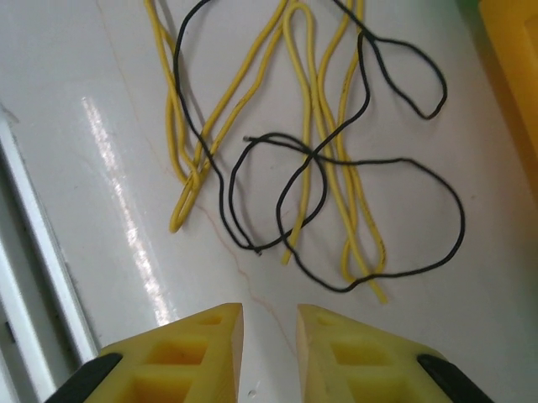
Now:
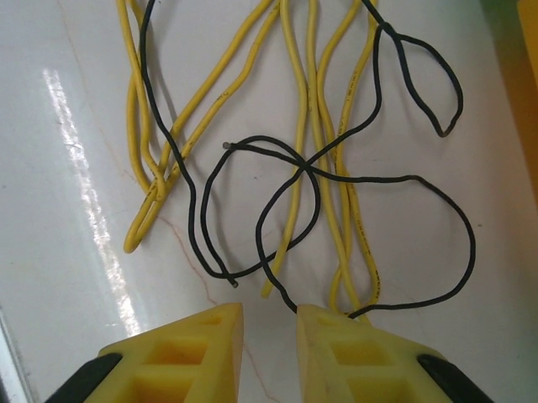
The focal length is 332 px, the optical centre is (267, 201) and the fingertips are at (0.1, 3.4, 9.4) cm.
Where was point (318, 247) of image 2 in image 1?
[328, 223]
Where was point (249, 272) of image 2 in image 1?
[271, 245]
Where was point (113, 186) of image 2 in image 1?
[158, 182]
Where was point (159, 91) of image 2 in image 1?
[190, 103]
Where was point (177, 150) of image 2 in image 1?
[207, 148]
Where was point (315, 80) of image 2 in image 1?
[316, 83]
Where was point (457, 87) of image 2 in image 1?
[441, 77]
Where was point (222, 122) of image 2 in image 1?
[241, 124]
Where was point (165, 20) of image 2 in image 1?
[192, 47]
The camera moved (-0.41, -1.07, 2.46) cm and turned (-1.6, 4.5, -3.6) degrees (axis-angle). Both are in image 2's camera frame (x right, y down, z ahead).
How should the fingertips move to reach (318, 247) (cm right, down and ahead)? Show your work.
Match in image 1: (328, 223)
Lens distortion: small
Corrected for the turn = (328, 223) rotated by (1.6, -4.5, 3.6) degrees = (300, 216)
Disparity in y = 216 - 247 = -31 px
Pixels from centre = 216 - 201 = 15 px
Depth = (focal length · move down - pixels from centre · move ahead) / disparity = (332 · (-1.07) - 15 · 2.46) / (-31) = (-355.24 - 36.9) / (-31) = -392.14 / (-31) = 12.6 cm
Right of the camera = (x - centre x) · depth / focal length = (318 - 267) · 12.6 / 332 = 1.9 cm
Down from the camera = (y - centre y) · depth / focal length = (247 - 201) · 12.6 / 332 = 1.7 cm
From the fingertips = (right, down, depth) - fingertips = (1.9, 1.7, 12.6) - (0.1, 3.4, 9.4) = (1.8, -1.7, 3.2) cm
Would closing now pinch that exact spot? no
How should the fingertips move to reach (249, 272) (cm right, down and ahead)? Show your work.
Match in image 1: (271, 245)
Lens distortion: small
Corrected for the turn = (271, 245) rotated by (1.6, -4.5, 3.6) degrees = (242, 235)
Disparity in y = 235 - 272 = -37 px
Pixels from centre = 235 - 201 = 34 px
Depth = (focal length · move down - pixels from centre · move ahead) / disparity = (332 · (-1.07) - 34 · 2.46) / (-37) = (-355.24 - 83.64) / (-37) = -438.88 / (-37) = 11.9 cm
Right of the camera = (x - centre x) · depth / focal length = (249 - 267) · 11.9 / 332 = -0.6 cm
Down from the camera = (y - centre y) · depth / focal length = (272 - 201) · 11.9 / 332 = 2.5 cm
From the fingertips = (right, down, depth) - fingertips = (-0.6, 2.5, 11.9) - (0.1, 3.4, 9.4) = (-0.7, -0.9, 2.5) cm
Would closing now pinch that exact spot? no
